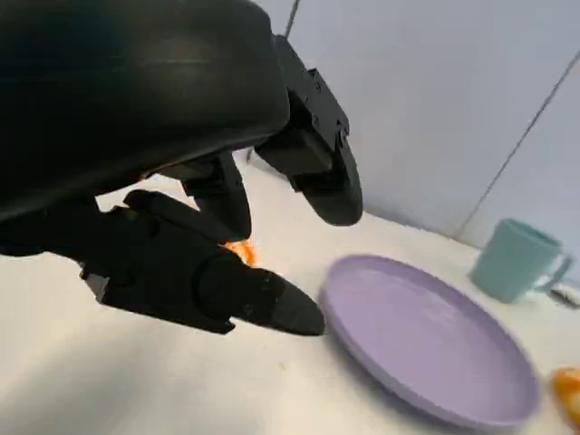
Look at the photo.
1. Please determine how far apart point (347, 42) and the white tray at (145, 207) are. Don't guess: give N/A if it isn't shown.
N/A
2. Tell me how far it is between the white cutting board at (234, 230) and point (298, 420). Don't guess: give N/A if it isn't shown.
N/A
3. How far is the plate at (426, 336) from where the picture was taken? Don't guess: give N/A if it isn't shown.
350 millimetres
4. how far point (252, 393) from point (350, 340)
82 millimetres
